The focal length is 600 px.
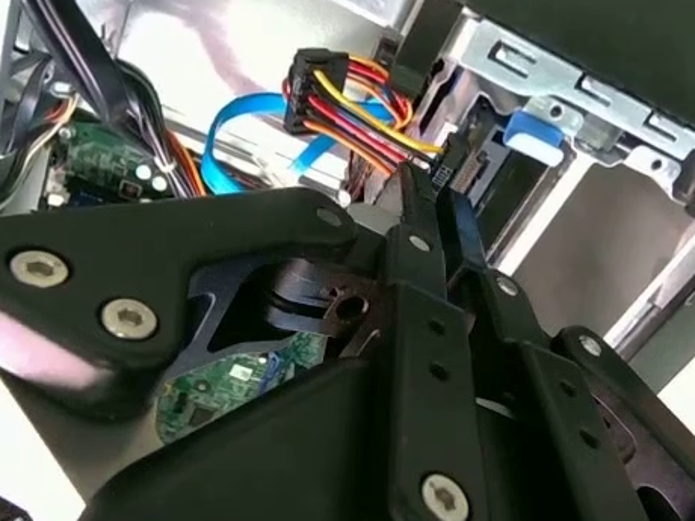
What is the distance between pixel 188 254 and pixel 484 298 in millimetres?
62

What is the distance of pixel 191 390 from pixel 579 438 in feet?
1.207

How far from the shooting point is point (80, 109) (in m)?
0.322

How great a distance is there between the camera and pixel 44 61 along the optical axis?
229mm

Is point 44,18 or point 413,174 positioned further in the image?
point 44,18

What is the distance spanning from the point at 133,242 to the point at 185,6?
0.250 meters

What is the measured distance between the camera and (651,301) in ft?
0.595

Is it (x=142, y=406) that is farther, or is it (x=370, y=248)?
(x=370, y=248)

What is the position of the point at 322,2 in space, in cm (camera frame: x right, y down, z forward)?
(-1.2, -12.8, 29.4)

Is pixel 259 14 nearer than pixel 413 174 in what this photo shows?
No

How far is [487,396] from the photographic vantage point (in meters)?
0.108

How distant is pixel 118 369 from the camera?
6.9 centimetres

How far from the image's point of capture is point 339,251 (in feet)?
0.364

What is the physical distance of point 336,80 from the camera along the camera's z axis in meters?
0.173

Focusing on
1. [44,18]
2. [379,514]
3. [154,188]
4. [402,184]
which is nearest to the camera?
[379,514]

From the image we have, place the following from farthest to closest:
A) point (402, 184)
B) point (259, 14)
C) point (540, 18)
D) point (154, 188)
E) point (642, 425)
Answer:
point (154, 188) → point (259, 14) → point (402, 184) → point (540, 18) → point (642, 425)

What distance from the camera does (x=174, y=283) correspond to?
0.271 ft

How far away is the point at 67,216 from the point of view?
85mm

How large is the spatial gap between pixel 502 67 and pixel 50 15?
134mm

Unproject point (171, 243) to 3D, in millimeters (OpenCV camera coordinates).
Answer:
(-26, -2, 89)

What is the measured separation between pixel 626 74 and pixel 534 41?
0.079ft

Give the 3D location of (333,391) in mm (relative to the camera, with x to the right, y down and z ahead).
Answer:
(-2, 18, 84)
